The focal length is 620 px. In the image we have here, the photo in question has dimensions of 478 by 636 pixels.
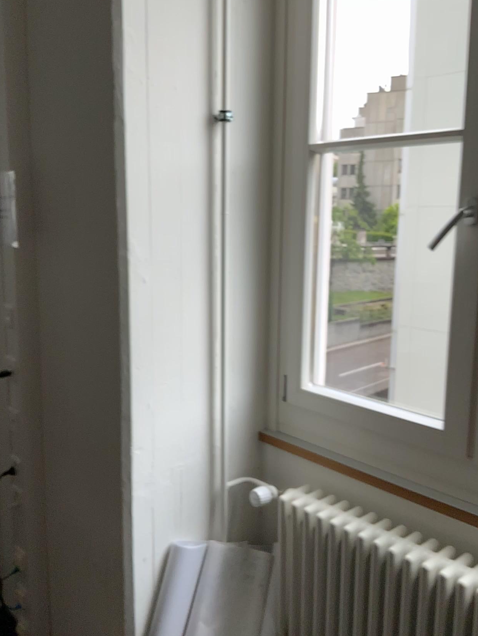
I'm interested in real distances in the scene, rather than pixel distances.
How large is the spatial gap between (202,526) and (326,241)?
0.98 m

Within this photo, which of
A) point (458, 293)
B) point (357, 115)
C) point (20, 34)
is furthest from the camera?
point (357, 115)

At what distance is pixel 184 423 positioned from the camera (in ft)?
5.93

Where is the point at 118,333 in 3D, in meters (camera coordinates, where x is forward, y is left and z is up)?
(1.67, 0.33, -0.04)

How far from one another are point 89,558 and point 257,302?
0.97 meters

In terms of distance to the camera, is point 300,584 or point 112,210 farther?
point 300,584

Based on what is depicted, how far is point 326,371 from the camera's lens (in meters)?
2.16

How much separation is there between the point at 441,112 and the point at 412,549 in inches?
46.8

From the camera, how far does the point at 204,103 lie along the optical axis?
169cm

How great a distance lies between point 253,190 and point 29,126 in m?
0.74

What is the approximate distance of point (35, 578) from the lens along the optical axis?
7.53ft

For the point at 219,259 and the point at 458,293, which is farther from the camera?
the point at 219,259

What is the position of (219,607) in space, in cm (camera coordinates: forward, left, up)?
(186, 6, -86)

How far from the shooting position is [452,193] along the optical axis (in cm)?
170

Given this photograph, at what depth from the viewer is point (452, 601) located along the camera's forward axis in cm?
145

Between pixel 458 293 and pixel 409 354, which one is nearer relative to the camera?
pixel 458 293

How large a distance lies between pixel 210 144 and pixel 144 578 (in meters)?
1.25

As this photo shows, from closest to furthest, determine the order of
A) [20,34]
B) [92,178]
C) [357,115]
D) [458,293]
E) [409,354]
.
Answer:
1. [458,293]
2. [92,178]
3. [20,34]
4. [357,115]
5. [409,354]

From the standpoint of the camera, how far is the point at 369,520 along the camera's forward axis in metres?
1.70

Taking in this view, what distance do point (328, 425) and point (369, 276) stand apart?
2.21 ft

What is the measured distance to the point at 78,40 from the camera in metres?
1.72

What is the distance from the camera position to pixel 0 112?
6.98 feet

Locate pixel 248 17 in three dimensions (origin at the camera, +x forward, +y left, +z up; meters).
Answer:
(1.75, -0.03, 0.86)
